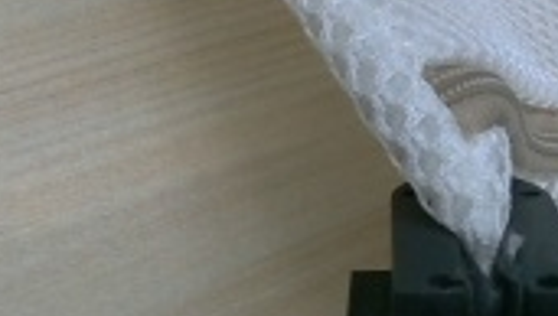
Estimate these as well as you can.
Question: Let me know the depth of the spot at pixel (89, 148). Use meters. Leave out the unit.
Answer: 0.129

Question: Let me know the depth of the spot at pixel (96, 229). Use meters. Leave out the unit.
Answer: 0.124

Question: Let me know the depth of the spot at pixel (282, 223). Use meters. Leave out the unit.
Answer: 0.133

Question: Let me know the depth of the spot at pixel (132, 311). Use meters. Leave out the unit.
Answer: 0.121

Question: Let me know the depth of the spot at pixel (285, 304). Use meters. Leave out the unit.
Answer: 0.127

